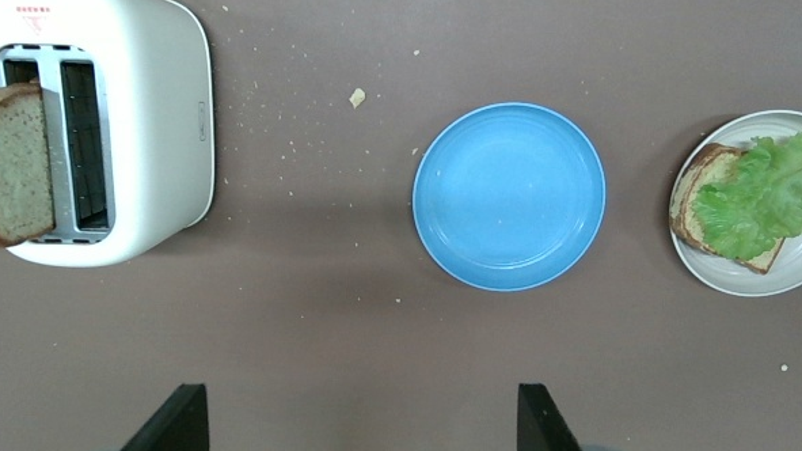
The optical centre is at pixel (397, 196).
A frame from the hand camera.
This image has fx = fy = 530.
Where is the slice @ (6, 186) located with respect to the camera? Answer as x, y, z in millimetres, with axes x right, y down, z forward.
(-267, -6, 355)
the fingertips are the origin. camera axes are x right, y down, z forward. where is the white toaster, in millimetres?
(-194, -165, 216)
